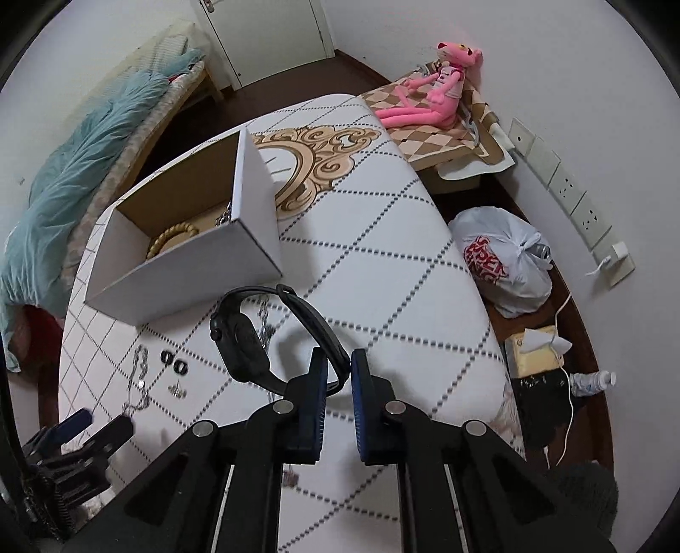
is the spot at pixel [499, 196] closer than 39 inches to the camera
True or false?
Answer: true
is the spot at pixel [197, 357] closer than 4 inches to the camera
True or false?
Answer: false
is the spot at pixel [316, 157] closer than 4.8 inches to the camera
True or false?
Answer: false
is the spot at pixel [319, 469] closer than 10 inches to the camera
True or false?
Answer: true
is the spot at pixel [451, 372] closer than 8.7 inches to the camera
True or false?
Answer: true
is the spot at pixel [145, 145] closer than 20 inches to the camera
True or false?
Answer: false
